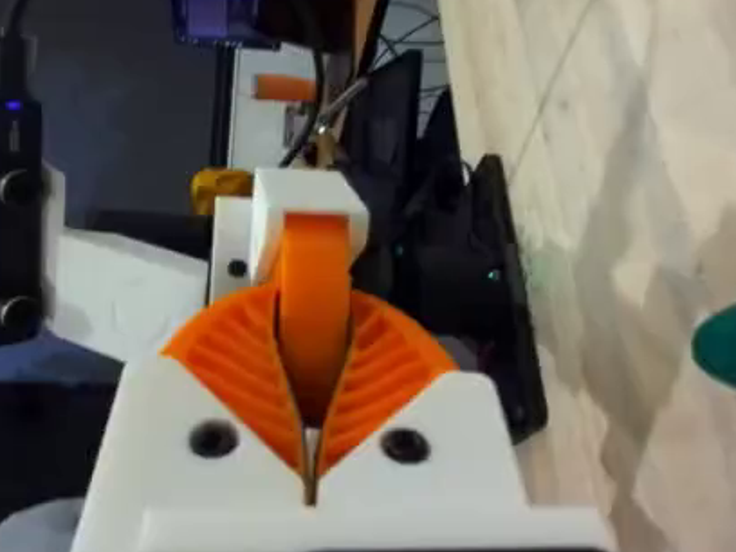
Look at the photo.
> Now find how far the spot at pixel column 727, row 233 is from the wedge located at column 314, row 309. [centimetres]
18.0 cm.
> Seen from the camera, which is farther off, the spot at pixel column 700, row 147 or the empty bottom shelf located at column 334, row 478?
Empty bottom shelf not visible.
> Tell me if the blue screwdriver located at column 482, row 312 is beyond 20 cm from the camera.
No blue screwdriver in view.
